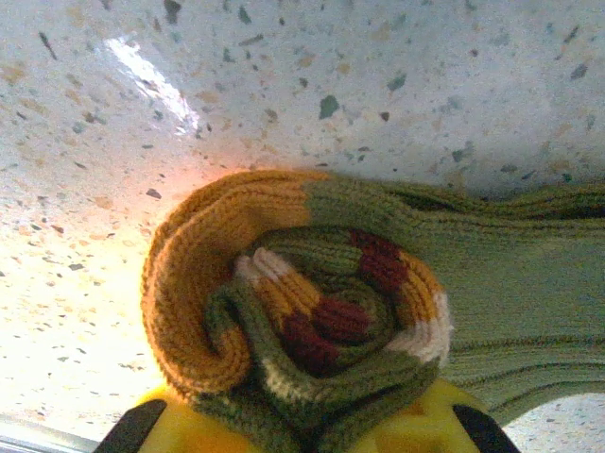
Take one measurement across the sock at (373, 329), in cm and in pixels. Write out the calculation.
Real span ≈ 4.3 cm
Edge pixels: (373, 181), (373, 426)
Span in pixels = 426 − 181 = 245 px
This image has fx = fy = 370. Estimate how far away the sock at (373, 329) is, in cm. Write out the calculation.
Depth = focal length × real span / span in pixels = 370 × 4.3 / 245 = 6.5 cm
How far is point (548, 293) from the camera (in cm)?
9.2
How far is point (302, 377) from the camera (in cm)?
6.4
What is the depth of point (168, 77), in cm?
6.0
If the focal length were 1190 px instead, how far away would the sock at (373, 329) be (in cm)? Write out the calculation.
Depth = focal length × real span / span in pixels = 1190 × 4.3 / 245 = 20.9 cm
